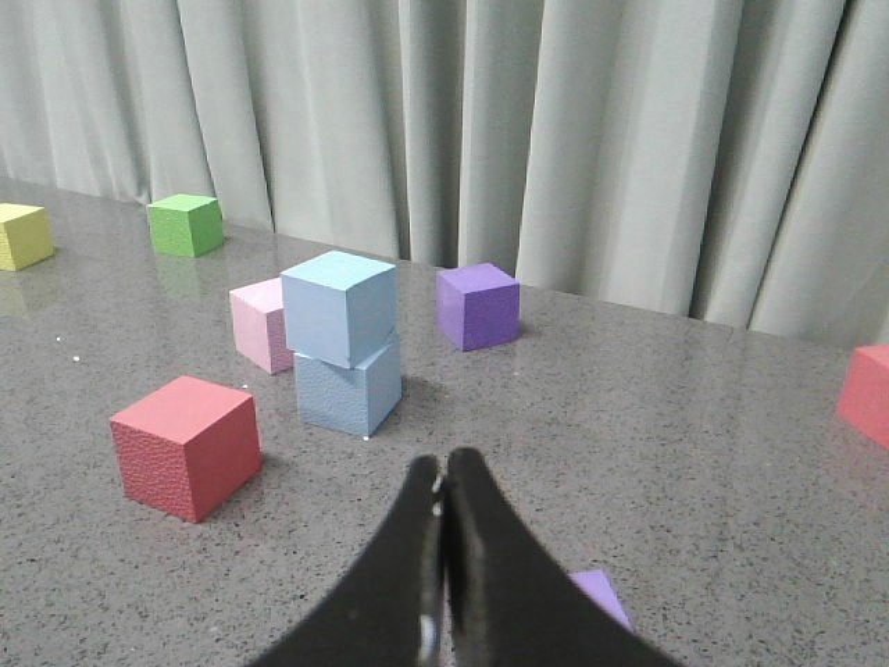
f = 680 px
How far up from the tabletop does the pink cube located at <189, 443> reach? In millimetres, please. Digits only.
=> 60
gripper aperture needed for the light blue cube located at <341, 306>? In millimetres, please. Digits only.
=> 80
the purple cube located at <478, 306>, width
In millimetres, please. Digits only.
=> 77
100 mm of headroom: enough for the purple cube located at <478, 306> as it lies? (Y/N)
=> Y
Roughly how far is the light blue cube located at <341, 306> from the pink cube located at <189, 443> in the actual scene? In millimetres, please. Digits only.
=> 129
